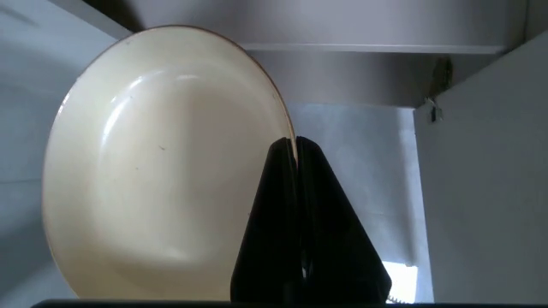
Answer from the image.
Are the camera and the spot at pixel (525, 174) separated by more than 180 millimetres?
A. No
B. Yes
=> B
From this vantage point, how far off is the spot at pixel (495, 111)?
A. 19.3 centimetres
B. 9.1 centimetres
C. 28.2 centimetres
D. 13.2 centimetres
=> C
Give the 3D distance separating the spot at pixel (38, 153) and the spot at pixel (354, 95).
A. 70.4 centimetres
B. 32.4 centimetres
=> A
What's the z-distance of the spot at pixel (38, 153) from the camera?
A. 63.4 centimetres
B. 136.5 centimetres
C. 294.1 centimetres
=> A
